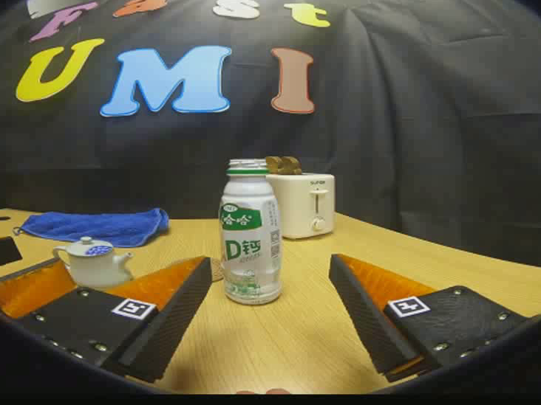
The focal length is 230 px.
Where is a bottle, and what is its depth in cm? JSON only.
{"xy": [249, 212], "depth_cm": 21.3}
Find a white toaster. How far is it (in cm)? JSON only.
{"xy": [304, 192], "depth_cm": 43.7}
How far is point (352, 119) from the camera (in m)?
0.665
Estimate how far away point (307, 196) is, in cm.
44.0
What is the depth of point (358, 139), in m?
0.675
